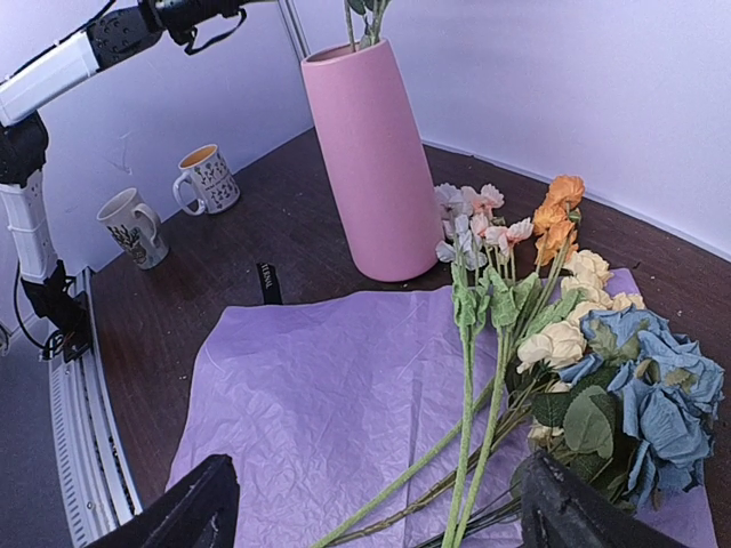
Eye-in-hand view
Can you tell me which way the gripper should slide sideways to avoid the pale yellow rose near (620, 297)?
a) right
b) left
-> b
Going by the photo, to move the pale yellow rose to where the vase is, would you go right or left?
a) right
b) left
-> b
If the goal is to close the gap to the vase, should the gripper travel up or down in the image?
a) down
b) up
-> b
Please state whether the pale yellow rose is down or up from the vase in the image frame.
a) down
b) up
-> a
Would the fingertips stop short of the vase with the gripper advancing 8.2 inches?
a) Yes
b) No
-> a
